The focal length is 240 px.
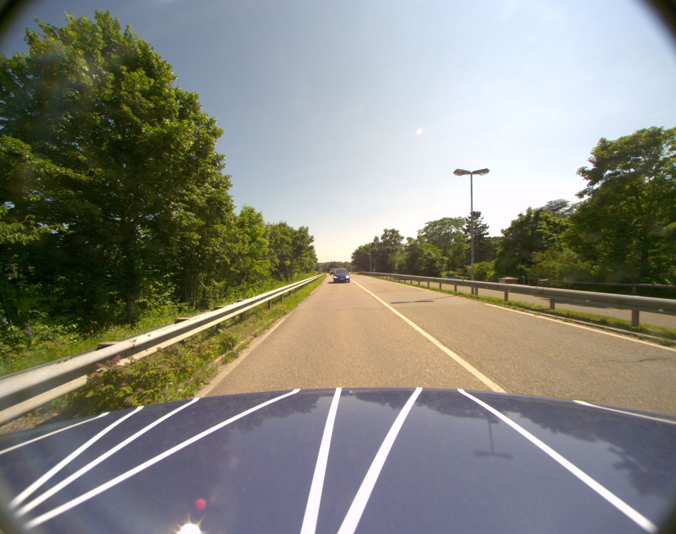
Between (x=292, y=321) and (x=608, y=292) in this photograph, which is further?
(x=608, y=292)

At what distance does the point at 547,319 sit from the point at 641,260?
885 centimetres

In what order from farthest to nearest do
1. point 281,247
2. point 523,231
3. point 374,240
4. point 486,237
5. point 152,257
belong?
1. point 486,237
2. point 374,240
3. point 281,247
4. point 523,231
5. point 152,257

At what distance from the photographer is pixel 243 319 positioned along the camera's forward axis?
665cm

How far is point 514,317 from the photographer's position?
757 centimetres

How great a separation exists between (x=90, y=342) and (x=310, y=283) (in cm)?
1602

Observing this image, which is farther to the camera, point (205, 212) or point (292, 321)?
point (205, 212)

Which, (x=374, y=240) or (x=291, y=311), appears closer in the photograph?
(x=291, y=311)

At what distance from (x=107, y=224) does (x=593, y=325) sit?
14.8m

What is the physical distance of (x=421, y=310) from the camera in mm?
9448

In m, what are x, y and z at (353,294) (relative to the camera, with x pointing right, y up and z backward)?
(0.96, -1.71, -16.31)

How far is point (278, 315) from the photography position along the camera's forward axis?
7.87m

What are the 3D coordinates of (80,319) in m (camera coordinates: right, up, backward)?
(-9.06, -1.75, -8.32)

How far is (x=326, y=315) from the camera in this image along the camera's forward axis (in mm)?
8416

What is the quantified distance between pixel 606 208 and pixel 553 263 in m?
8.68

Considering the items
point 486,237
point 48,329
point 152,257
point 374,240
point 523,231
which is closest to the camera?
point 48,329

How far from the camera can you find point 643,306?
9.22 metres

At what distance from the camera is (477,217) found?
78016mm

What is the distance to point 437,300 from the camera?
40.4ft

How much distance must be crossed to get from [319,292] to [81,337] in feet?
38.0

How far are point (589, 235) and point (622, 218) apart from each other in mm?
2029

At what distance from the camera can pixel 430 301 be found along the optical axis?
12.0m

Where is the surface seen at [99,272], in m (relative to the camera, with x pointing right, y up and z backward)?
(-7.17, -0.08, -7.10)
